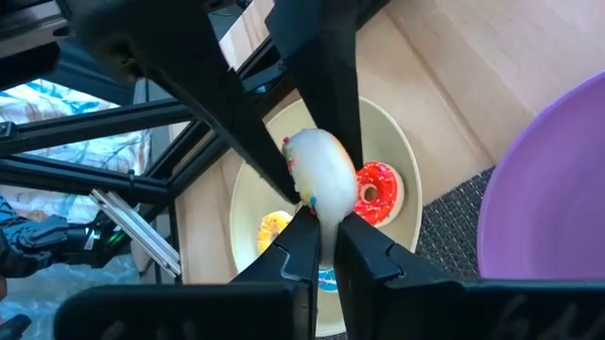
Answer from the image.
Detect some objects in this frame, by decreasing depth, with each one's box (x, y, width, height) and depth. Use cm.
- yellow donut: [257, 211, 35, 43], 28.3 cm
- dark gray woven mat: [416, 168, 77, 112], 20.3 cm
- purple bowl: [477, 72, 128, 208], 16.5 cm

